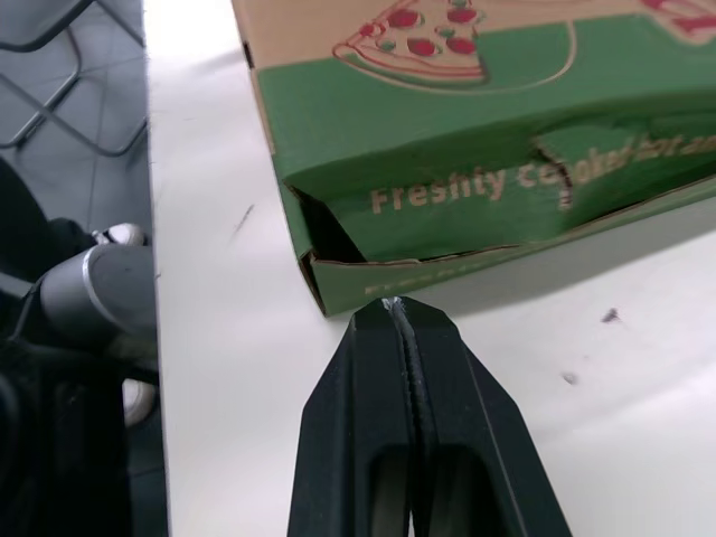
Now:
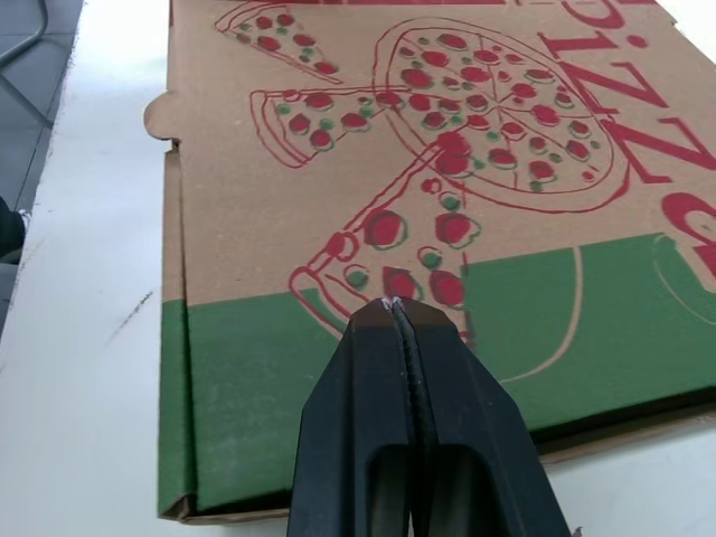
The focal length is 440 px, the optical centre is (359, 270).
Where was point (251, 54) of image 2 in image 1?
out of view
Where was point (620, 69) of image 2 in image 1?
out of view
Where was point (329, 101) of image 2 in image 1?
out of view
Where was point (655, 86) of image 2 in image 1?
out of view
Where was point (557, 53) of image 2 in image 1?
out of view
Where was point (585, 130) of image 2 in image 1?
out of view
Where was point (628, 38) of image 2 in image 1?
out of view
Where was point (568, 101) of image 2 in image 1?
out of view
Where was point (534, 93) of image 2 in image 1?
out of view
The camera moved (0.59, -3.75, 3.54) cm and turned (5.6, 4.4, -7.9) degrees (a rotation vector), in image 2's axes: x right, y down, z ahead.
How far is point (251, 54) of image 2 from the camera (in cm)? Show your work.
In image 1: out of view, so can't triangulate
Depth by eye ≈ 16.1 cm
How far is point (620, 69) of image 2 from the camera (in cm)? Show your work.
In image 1: out of view, so can't triangulate
Depth by eye ≈ 17.8 cm
